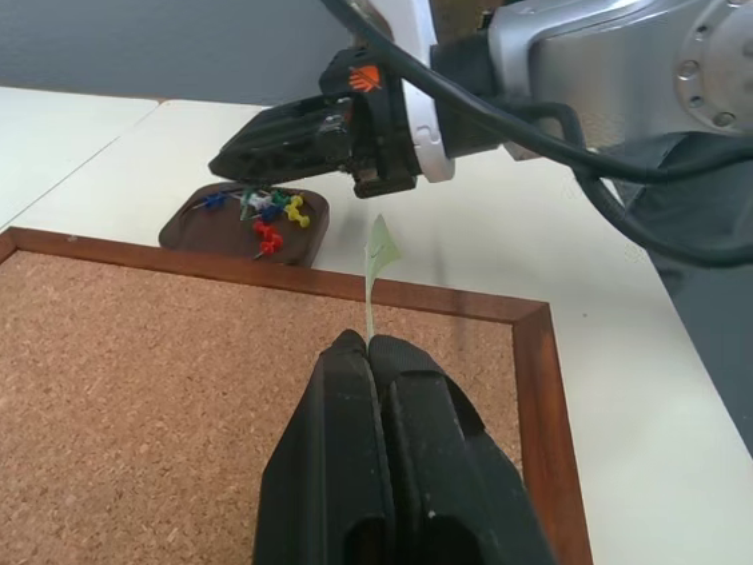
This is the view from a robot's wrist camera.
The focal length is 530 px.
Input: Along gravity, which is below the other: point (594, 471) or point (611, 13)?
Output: point (594, 471)
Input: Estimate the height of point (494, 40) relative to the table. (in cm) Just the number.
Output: 12.0
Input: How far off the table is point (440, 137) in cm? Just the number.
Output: 8.8
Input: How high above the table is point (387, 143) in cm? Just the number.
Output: 8.0
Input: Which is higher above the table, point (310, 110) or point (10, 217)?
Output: point (310, 110)
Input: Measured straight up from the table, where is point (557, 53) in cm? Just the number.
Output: 11.8
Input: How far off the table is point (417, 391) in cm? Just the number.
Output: 10.8
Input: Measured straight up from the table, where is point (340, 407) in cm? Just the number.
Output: 10.9
